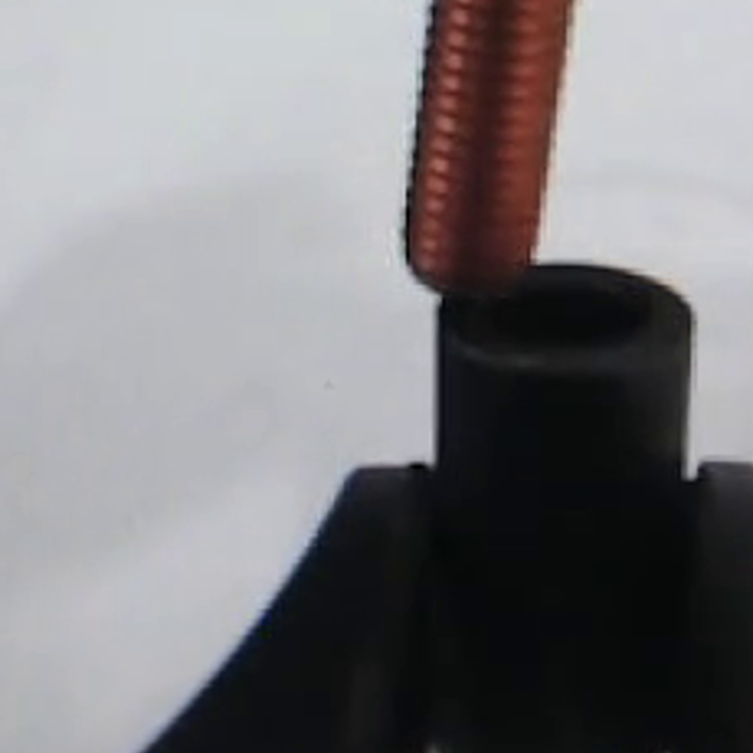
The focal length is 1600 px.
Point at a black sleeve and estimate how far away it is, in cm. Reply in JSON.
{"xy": [561, 515], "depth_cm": 10.2}
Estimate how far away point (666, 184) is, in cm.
34.9
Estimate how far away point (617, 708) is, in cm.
10.7
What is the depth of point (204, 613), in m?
0.319
